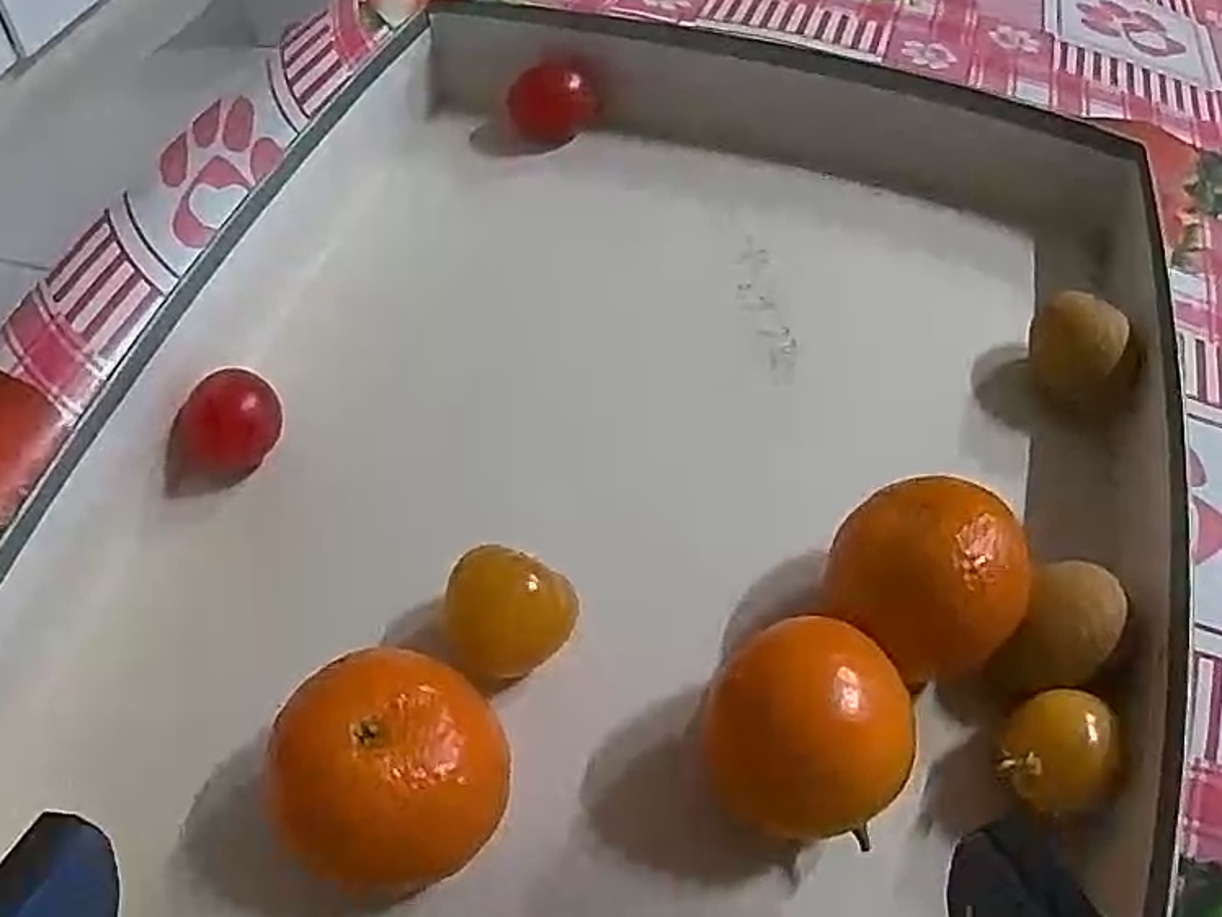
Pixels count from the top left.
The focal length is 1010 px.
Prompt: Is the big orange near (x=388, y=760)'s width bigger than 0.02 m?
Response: Yes.

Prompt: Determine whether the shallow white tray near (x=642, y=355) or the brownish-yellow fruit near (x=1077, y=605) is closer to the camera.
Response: The brownish-yellow fruit.

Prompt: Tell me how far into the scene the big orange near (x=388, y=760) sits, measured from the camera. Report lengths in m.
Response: 0.147 m.

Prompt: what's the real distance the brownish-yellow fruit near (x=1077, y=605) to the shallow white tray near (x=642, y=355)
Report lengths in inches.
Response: 4.4 in.

